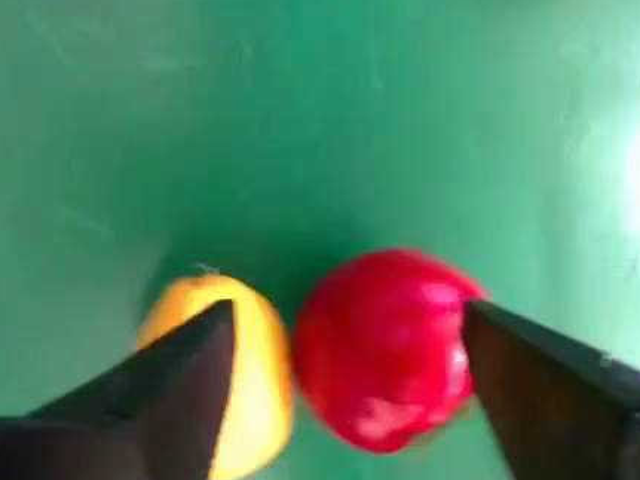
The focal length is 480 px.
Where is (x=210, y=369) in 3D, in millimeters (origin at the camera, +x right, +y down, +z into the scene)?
(-19, 22, 83)

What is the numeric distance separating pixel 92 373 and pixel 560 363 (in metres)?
0.16

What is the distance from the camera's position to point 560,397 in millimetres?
72

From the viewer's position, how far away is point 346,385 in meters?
0.14

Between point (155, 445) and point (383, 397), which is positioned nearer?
point (155, 445)

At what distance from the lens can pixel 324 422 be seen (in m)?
0.15

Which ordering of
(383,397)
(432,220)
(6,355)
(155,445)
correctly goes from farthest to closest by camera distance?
1. (432,220)
2. (6,355)
3. (383,397)
4. (155,445)

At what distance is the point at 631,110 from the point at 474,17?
3.68 inches

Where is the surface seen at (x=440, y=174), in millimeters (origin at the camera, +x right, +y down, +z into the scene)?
(49, -27, 199)

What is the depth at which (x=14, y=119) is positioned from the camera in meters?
0.15

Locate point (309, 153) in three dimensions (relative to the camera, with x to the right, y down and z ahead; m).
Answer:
(-0.004, -0.032, 0.180)

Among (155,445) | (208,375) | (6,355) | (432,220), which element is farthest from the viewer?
(432,220)

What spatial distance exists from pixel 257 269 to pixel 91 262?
0.191 ft

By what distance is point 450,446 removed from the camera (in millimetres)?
228

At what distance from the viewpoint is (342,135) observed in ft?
0.60

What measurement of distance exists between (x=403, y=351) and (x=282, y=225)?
69 millimetres

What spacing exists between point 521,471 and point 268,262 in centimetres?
11.8

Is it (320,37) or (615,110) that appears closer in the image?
(320,37)

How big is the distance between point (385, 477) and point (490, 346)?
0.510 feet

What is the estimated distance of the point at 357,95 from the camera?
182 mm

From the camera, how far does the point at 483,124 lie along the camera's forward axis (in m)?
0.20

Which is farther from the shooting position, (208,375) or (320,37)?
(320,37)

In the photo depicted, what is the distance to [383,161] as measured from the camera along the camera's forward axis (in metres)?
0.19
